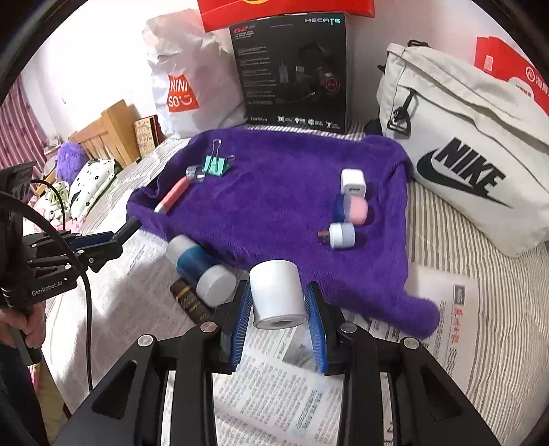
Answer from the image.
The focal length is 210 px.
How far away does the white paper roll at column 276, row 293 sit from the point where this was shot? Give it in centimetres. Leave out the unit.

10

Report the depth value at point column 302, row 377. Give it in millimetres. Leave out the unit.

138

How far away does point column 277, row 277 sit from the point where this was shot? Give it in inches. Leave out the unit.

4

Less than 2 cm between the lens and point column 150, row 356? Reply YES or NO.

NO

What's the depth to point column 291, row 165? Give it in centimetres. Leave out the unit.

29

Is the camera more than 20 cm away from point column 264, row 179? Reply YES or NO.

YES

